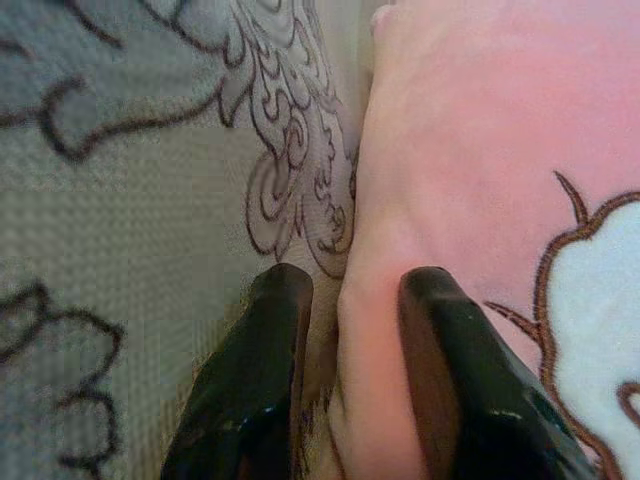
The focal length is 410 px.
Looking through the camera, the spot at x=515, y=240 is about 111 millimetres away.
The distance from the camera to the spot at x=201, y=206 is 89 millimetres.
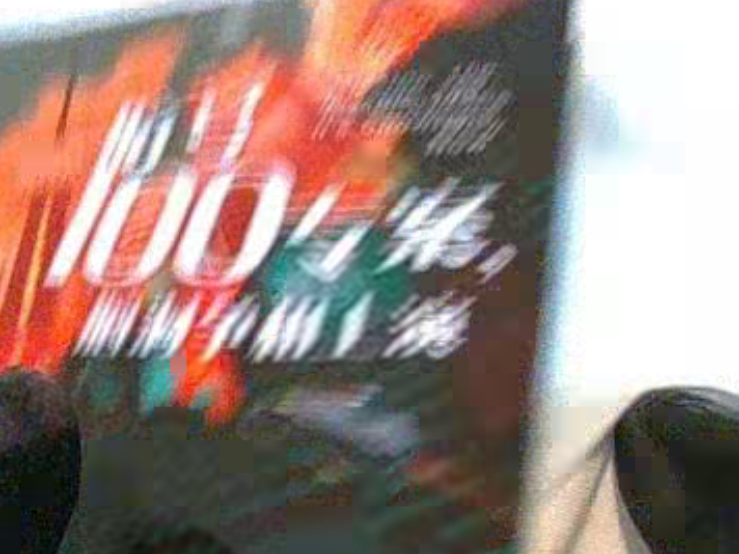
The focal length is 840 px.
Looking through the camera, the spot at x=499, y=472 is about 100 millimetres away.
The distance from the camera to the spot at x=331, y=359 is 111 millimetres.
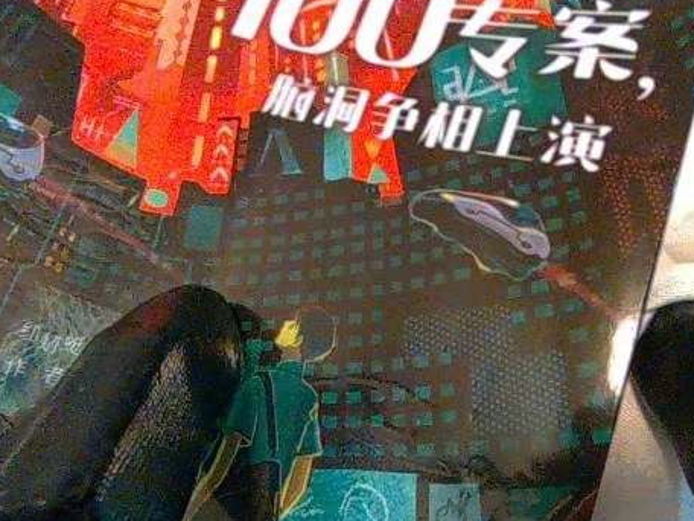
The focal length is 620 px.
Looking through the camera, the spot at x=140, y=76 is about 123 millimetres away.
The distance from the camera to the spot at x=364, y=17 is 115 millimetres.
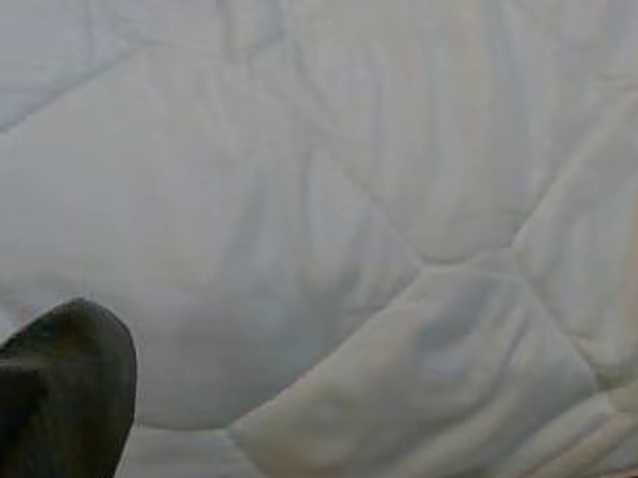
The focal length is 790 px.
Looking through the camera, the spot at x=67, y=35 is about 254 millimetres away.
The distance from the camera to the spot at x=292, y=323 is 245 millimetres.
